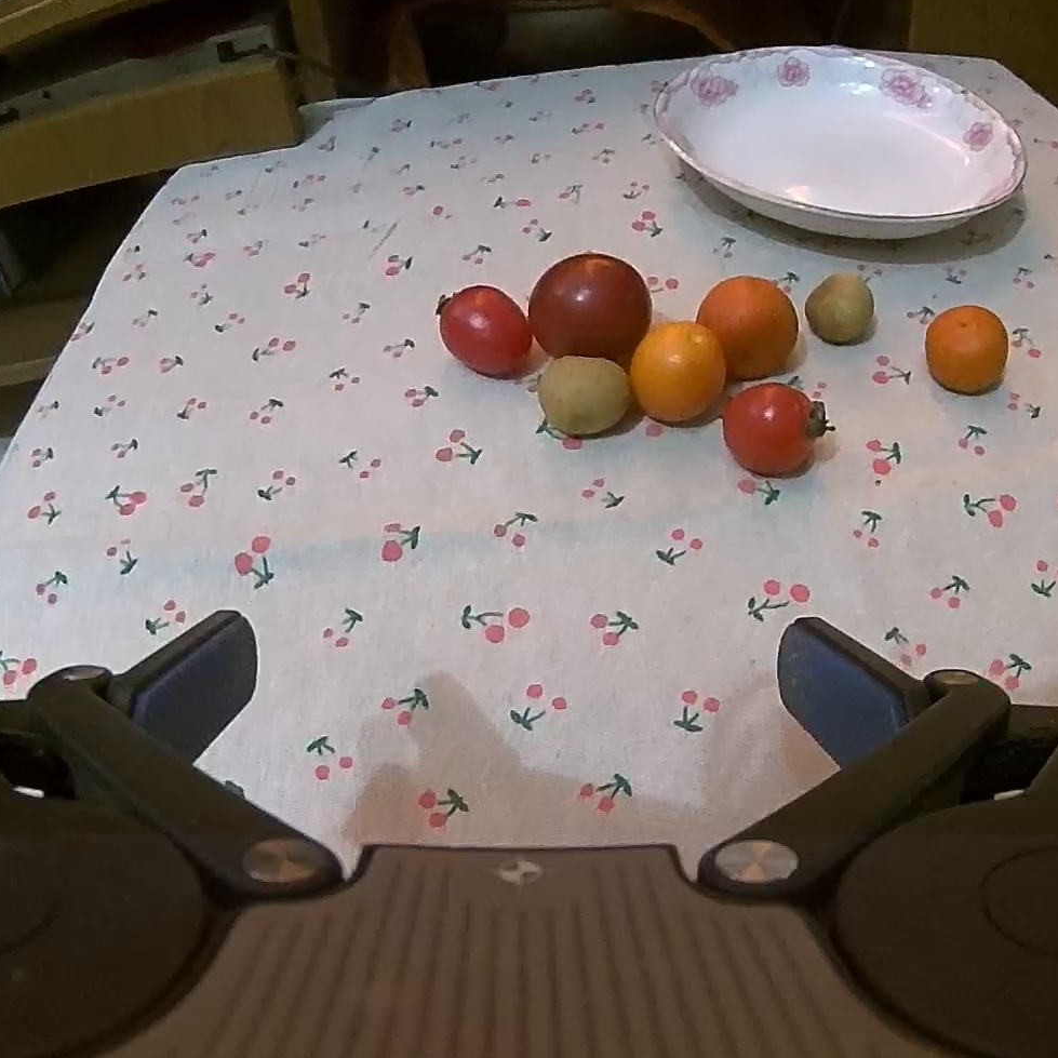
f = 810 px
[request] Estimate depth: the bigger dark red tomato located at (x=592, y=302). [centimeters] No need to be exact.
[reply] 26 cm
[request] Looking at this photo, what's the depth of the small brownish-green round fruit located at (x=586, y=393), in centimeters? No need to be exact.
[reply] 25 cm
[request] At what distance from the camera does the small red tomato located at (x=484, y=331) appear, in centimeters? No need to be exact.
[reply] 28 cm
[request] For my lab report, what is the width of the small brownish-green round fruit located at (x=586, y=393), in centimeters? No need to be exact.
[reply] 3 cm
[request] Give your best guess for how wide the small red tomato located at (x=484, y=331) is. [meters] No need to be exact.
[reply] 0.04 m
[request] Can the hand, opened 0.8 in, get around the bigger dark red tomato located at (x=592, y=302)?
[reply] no
